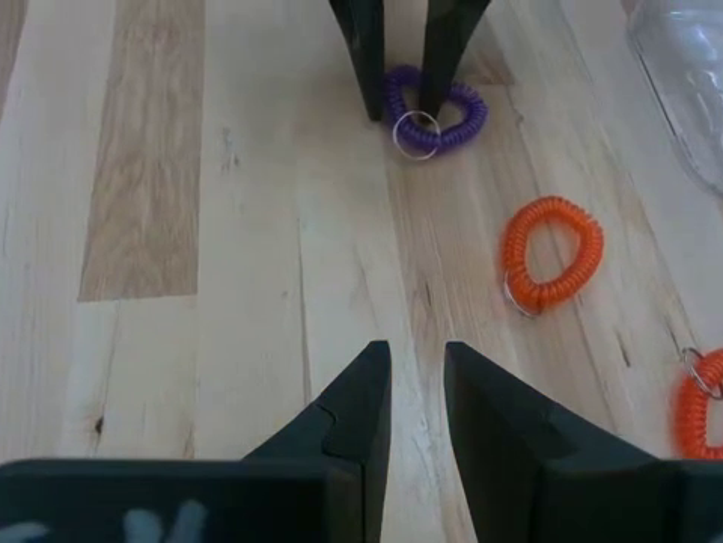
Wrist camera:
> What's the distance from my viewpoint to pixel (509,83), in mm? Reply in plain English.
Along the camera's viewing axis, pixel (509,83) is 272 mm out.
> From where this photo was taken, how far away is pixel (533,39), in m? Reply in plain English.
The distance from the camera to pixel (533,39) is 0.290 m.
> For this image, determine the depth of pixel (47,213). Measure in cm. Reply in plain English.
From the lens, pixel (47,213) is about 20.8 cm away.
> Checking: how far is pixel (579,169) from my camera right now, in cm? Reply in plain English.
Pixel (579,169) appears at a camera distance of 25.1 cm.
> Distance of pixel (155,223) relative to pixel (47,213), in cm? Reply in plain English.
Between pixel (47,213) and pixel (155,223), the distance is 4.5 cm.
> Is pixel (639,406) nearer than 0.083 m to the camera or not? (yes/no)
No.
